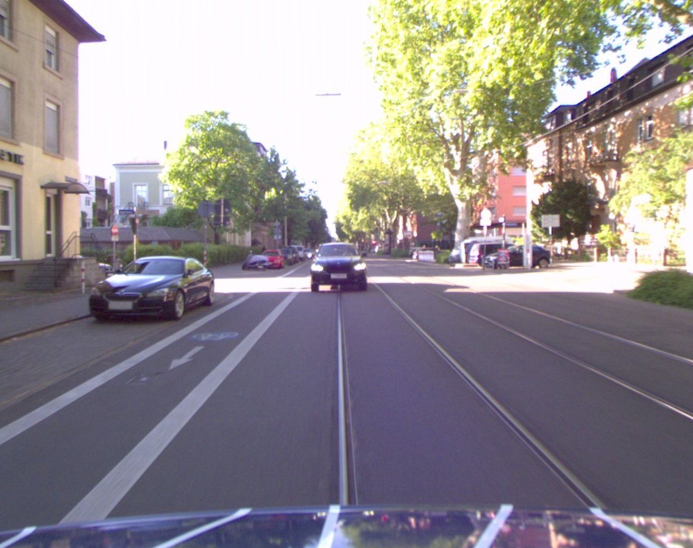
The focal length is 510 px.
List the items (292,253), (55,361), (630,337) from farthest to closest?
(292,253)
(630,337)
(55,361)

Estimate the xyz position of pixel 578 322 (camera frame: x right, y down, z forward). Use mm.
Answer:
(4924, 997, 11007)

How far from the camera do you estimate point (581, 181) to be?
44617mm

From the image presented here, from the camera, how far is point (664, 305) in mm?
13276

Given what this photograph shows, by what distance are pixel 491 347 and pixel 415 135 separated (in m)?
33.6

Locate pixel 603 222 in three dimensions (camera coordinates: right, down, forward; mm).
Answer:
(21620, -4458, 43292)

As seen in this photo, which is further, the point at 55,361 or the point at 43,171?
the point at 43,171

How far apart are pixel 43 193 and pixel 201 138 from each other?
27.0 m

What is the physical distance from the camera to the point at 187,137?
138 feet

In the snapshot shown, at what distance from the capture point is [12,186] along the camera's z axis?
15529 mm

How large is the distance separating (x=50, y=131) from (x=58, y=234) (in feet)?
12.0

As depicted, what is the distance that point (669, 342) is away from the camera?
29.0ft

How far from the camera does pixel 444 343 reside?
8831mm

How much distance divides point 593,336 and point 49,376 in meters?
8.98

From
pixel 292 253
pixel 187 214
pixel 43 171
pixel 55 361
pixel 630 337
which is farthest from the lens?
pixel 292 253

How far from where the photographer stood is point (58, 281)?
16.2 m

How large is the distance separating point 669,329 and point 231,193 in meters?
38.3

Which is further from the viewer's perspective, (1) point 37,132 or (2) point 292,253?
(2) point 292,253

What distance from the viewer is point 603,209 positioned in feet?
142

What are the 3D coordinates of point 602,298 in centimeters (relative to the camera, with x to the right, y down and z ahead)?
(767, 71, 1554)

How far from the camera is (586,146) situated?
46.0 metres

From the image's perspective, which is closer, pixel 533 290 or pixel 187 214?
pixel 533 290

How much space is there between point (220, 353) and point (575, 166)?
47820 millimetres
